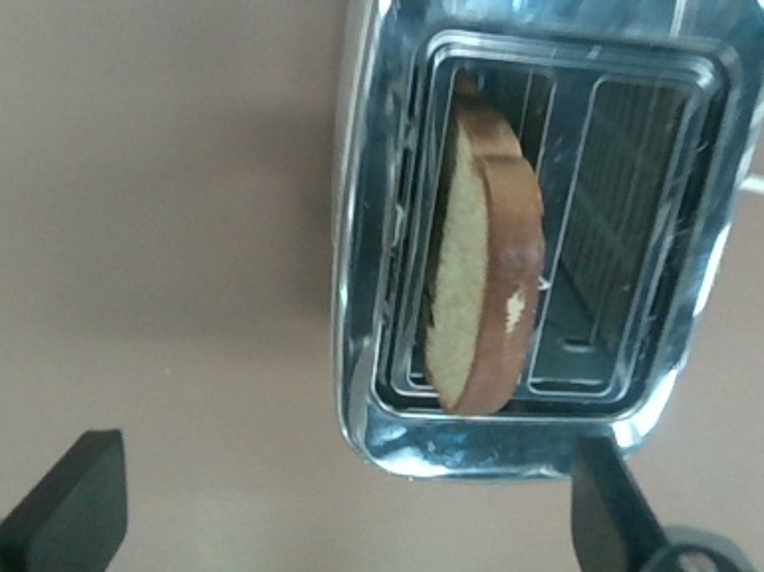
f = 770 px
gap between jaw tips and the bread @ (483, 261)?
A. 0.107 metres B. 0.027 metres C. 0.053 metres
A.
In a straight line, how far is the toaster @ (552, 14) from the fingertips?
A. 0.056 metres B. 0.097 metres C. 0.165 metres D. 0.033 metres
C.
